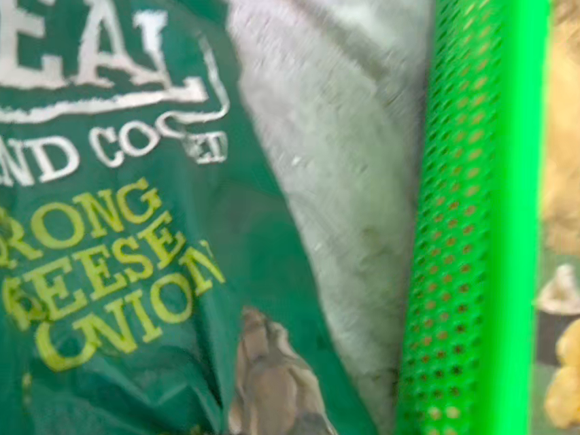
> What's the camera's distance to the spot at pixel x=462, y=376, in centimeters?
The spot at pixel x=462, y=376 sits about 16.7 centimeters away.
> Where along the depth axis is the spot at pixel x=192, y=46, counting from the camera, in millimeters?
About 205 millimeters.
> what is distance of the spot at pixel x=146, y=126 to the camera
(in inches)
The spot at pixel x=146, y=126 sits about 7.6 inches away.
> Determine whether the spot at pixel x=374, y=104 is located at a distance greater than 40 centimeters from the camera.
no
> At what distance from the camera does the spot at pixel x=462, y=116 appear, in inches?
About 7.9 inches from the camera.
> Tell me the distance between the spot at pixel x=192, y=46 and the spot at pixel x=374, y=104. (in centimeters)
I get 9.9 centimeters.
